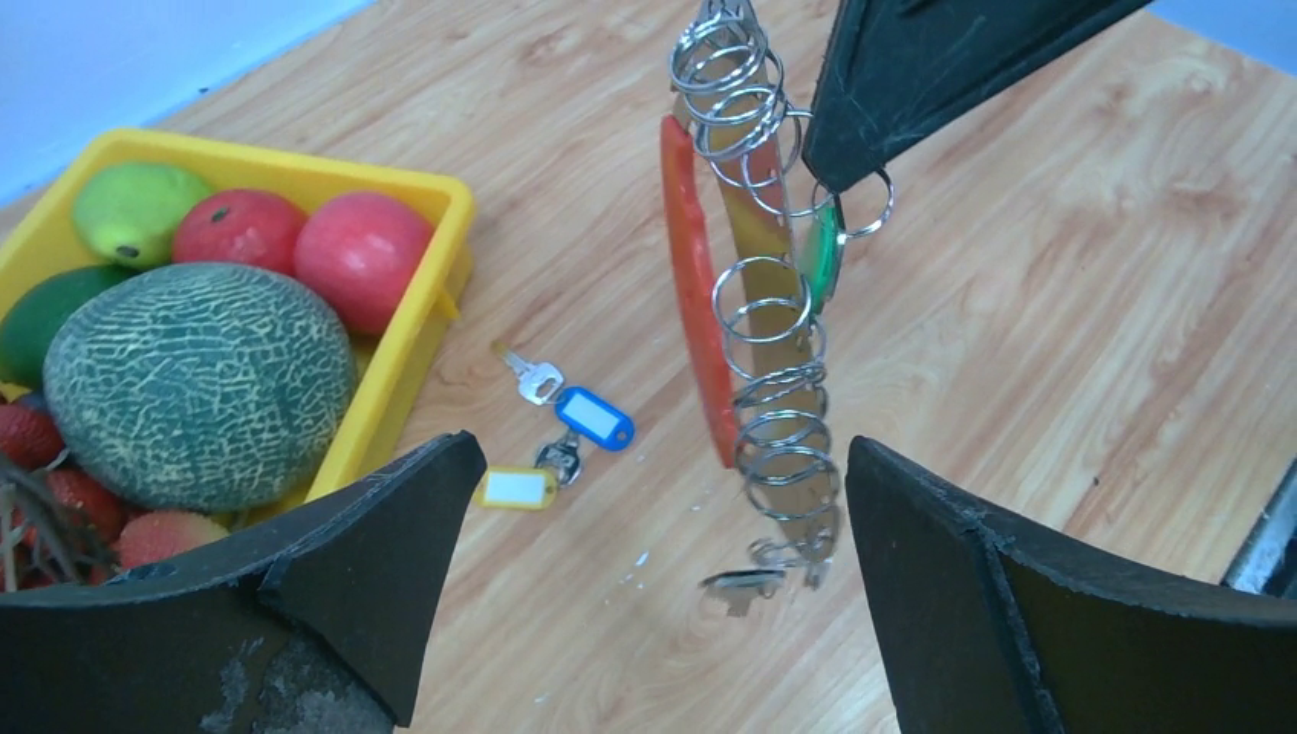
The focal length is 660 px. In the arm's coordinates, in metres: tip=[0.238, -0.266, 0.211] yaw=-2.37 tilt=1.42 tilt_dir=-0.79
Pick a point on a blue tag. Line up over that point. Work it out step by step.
Blue tag: pixel (594, 418)
Where the gripper would land: (678, 615)
Offset right in the picture ≈ -0.046 m
Offset up in the picture ≈ 0.102 m
Picture right, in the arm's axes = (cos(yaw), sin(yaw)) = (cos(-2.37), sin(-2.37)) = (-0.717, -0.697)
Picture up, in the arm's axes = (-sin(yaw), cos(yaw)) = (0.697, -0.717)
Move = offset right * picture right + offset up * picture up = -0.046 * (-0.717, -0.697) + 0.102 * (0.697, -0.717) = (0.104, -0.041) m
Target = tip + move = (0.238, -0.266) + (0.104, -0.041) = (0.342, -0.307) m
Length of the move = sqrt(0.104^2 + (-0.041)^2) = 0.112 m
Lined up to begin with (within 0.02 m)? 0.112 >= 0.02, so no
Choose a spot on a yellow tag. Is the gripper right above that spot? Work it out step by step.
Yellow tag: pixel (514, 487)
Where the gripper would land: (678, 615)
Offset right in the picture ≈ -0.086 m
Offset up in the picture ≈ 0.063 m
Picture right, in the arm's axes = (cos(yaw), sin(yaw)) = (cos(-2.37), sin(-2.37)) = (-0.717, -0.697)
Picture up, in the arm's axes = (-sin(yaw), cos(yaw)) = (0.697, -0.717)
Move = offset right * picture right + offset up * picture up = -0.086 * (-0.717, -0.697) + 0.063 * (0.697, -0.717) = (0.106, 0.015) m
Target = tip + move = (0.238, -0.266) + (0.106, 0.015) = (0.344, -0.251) m
Length of the move = sqrt(0.106^2 + 0.015^2) = 0.107 m
Lined up (within 0.02 m)? 0.107 >= 0.02, so no
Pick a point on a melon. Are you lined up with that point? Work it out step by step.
Melon: pixel (199, 384)
Where the gripper would land: (678, 615)
Offset right in the picture ≈ -0.189 m
Offset up in the picture ≈ 0.067 m
Picture right, in the arm's axes = (cos(yaw), sin(yaw)) = (cos(-2.37), sin(-2.37)) = (-0.717, -0.697)
Picture up, in the arm's axes = (-sin(yaw), cos(yaw)) = (0.697, -0.717)
Move = offset right * picture right + offset up * picture up = -0.189 * (-0.717, -0.697) + 0.067 * (0.697, -0.717) = (0.182, 0.084) m
Target = tip + move = (0.238, -0.266) + (0.182, 0.084) = (0.420, -0.182) m
Length of the move = sqrt(0.182^2 + 0.084^2) = 0.200 m
Lined up (within 0.02 m)? 0.200 >= 0.02, so no
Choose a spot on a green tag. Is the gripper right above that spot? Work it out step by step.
Green tag: pixel (828, 253)
Where the gripper would land: (678, 615)
Offset right in the picture ≈ 0.041 m
Offset up in the picture ≈ 0.041 m
Picture right, in the arm's axes = (cos(yaw), sin(yaw)) = (cos(-2.37), sin(-2.37)) = (-0.717, -0.697)
Picture up, in the arm's axes = (-sin(yaw), cos(yaw)) = (0.697, -0.717)
Move = offset right * picture right + offset up * picture up = 0.041 * (-0.717, -0.697) + 0.041 * (0.697, -0.717) = (-0.001, -0.058) m
Target = tip + move = (0.238, -0.266) + (-0.001, -0.058) = (0.237, -0.324) m
Length of the move = sqrt((-0.001)^2 + (-0.058)^2) = 0.058 m
Lined up (within 0.02 m)? 0.058 >= 0.02, so no
